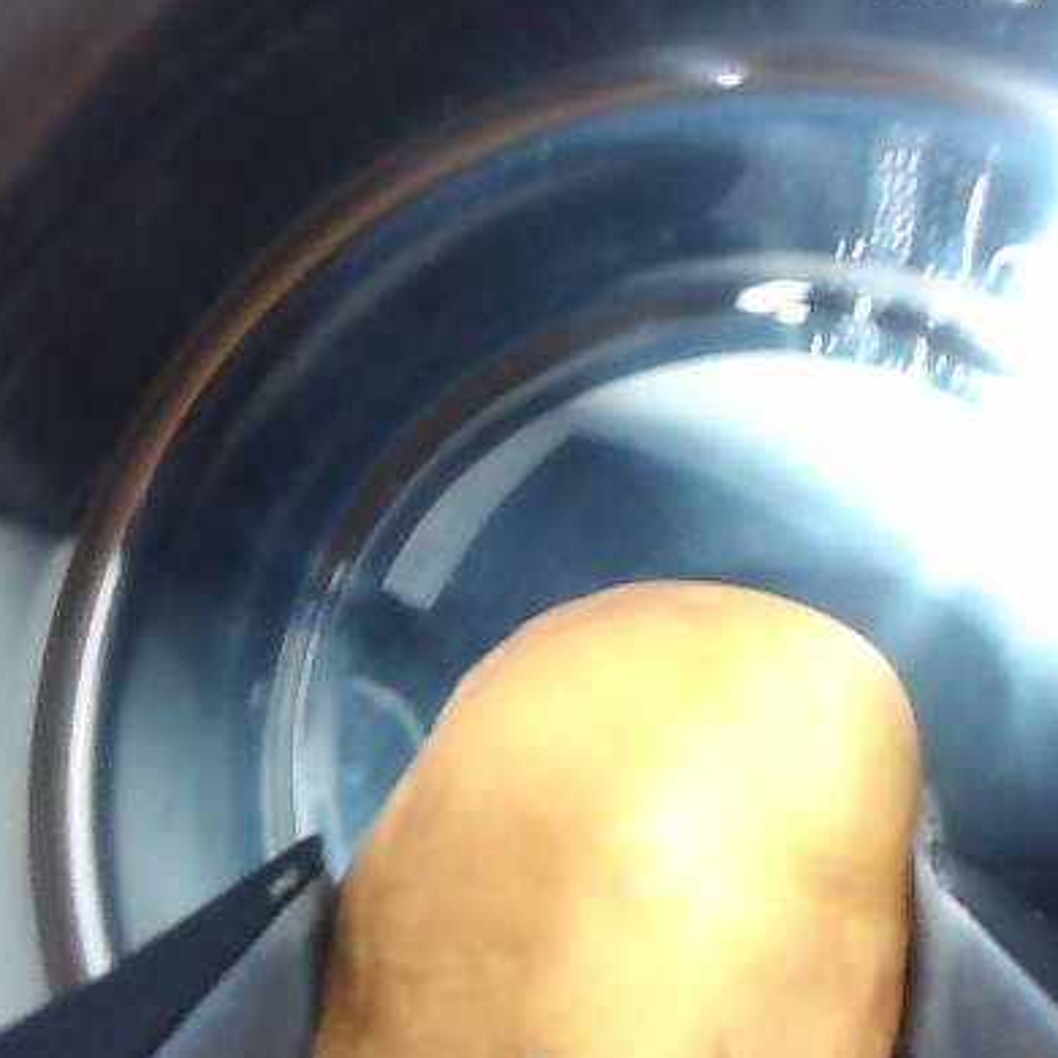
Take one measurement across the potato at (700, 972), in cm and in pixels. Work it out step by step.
True size ≈ 5.4 cm
Edges: (343, 897), (898, 1014)
Apparent size = √((898 - 343)² + (1014 - 897)²) = 567 px
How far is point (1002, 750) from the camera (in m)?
0.16
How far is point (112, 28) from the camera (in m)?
0.13
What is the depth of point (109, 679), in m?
0.16
